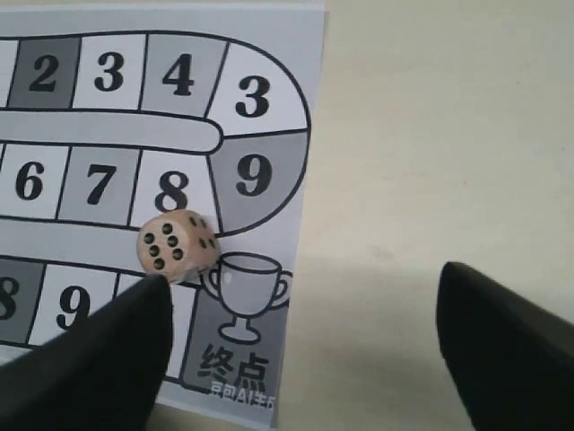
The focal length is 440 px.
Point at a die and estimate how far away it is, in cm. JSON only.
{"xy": [178, 246], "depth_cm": 20.0}
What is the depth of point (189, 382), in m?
0.219
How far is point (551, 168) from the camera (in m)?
0.197
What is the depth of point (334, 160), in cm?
22.0
